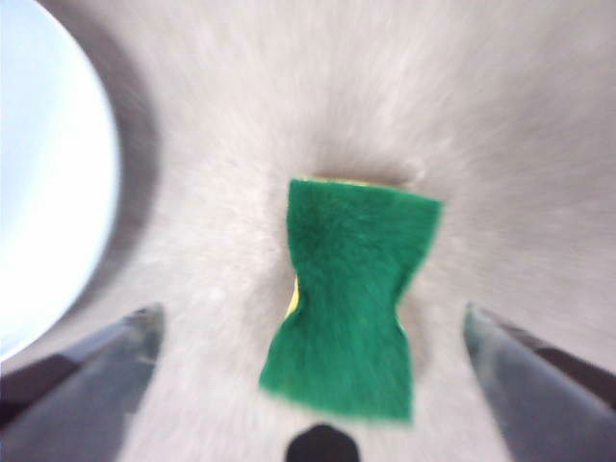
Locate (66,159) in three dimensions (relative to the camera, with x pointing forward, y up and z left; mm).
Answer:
(217, 35, 124)

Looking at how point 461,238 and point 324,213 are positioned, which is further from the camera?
point 461,238

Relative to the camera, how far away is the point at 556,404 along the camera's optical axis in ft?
0.251

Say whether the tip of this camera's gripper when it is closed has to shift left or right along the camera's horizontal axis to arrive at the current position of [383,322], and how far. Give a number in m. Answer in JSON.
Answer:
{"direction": "right", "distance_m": 0.028}

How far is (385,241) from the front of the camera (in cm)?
17.8

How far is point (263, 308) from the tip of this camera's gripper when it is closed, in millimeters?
88

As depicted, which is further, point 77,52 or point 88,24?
point 88,24

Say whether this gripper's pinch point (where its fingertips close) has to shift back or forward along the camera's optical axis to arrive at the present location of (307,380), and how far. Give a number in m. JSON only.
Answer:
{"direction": "forward", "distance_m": 0.046}

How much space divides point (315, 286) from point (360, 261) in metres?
0.022

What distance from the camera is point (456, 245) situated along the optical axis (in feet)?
0.696

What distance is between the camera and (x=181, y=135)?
0.222 m

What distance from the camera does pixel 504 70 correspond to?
0.702 ft

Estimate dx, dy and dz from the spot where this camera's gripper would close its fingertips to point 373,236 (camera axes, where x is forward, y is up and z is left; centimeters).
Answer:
(4.4, 2.3, -2.4)

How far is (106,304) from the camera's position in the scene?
221mm

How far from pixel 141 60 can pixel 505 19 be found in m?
0.184

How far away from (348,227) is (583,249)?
0.119 meters

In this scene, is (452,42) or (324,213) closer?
(324,213)

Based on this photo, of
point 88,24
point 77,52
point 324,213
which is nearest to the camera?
point 324,213

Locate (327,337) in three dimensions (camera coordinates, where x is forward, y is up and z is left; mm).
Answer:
(181, -45, -5)

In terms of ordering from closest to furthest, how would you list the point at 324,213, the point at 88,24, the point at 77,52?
the point at 324,213, the point at 77,52, the point at 88,24

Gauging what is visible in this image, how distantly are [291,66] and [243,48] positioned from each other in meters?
0.026

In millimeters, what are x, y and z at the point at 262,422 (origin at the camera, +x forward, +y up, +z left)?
(73, -32, 9)

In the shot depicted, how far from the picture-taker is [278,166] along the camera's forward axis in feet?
0.716

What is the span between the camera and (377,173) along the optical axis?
215 millimetres

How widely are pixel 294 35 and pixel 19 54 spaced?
0.139m

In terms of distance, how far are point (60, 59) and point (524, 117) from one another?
22.7 centimetres

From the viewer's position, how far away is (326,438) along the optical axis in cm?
20.7
